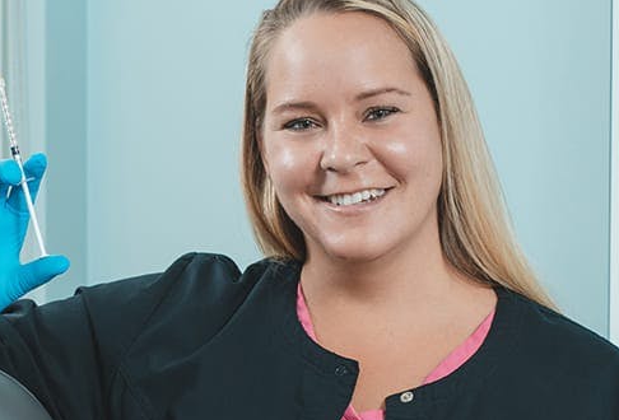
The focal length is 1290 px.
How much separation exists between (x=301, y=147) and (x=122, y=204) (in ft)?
3.00

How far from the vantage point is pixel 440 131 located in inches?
51.1

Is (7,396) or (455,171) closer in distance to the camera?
(7,396)

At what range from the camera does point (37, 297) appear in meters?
2.14

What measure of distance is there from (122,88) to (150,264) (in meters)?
0.29

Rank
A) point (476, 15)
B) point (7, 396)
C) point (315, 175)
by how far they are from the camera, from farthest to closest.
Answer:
point (476, 15)
point (315, 175)
point (7, 396)

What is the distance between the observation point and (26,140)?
2.07 meters

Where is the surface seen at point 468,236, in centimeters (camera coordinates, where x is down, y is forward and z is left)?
(3, 134, -16)

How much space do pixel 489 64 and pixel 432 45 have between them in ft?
1.52

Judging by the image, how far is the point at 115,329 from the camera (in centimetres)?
132

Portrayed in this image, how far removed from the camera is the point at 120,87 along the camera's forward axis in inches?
83.6

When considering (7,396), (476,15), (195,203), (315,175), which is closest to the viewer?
(7,396)

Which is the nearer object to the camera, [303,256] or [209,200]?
[303,256]

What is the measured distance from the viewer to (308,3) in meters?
1.30

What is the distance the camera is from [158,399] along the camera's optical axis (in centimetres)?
128

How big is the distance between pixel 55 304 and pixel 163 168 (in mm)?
785

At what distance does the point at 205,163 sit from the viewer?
6.70 ft

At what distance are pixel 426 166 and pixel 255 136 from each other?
0.76 ft

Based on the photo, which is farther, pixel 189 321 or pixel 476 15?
pixel 476 15

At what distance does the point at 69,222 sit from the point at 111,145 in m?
0.15

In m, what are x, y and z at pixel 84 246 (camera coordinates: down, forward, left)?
(0.06, 2.17, 0.38)

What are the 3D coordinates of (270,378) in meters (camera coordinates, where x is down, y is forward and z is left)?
(0.17, 1.27, 0.04)

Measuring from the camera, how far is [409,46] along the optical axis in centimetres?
127
